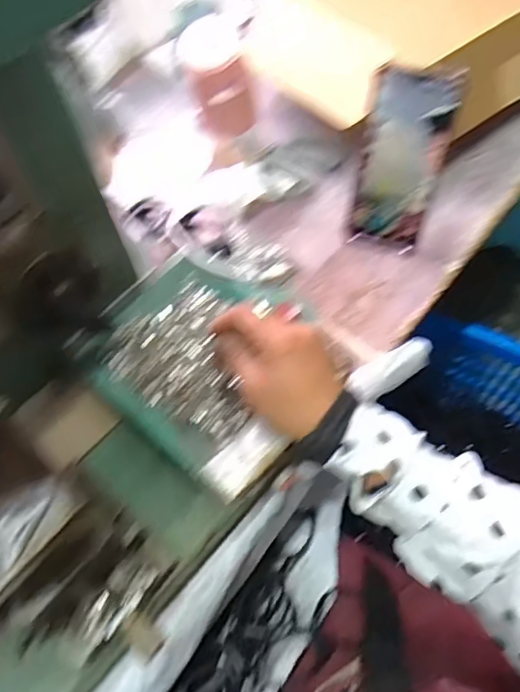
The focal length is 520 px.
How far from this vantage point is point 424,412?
1072 millimetres

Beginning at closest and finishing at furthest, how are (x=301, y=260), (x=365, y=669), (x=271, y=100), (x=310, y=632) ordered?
(x=365, y=669), (x=310, y=632), (x=301, y=260), (x=271, y=100)

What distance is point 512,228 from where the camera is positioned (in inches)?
52.42

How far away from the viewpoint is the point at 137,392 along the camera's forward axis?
16.09 inches

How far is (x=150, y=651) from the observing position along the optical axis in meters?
0.32

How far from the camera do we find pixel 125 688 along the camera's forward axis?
372mm

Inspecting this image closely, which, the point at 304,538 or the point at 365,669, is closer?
the point at 365,669

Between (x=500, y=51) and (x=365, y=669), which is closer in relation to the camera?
(x=365, y=669)

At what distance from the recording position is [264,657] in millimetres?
454

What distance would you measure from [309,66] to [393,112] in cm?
19.1

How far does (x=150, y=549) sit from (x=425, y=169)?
39.9 centimetres

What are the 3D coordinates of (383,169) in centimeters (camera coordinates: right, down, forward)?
(11.8, -16.8, 49.9)

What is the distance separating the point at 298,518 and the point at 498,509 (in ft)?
0.90

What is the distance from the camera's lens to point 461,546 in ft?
1.05

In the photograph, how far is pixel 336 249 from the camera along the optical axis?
54.8 centimetres

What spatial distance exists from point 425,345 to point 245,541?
0.25 m

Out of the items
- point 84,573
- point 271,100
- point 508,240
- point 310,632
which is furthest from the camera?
point 508,240

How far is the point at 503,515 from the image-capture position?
32.4cm

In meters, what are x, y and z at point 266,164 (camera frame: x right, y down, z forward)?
(0.007, -0.209, 0.604)

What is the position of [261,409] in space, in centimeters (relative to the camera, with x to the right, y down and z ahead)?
(0.1, 4.4, 36.8)

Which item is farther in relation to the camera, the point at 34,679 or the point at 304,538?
the point at 304,538

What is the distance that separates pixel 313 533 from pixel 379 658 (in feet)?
0.48

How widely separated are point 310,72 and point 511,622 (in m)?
0.57
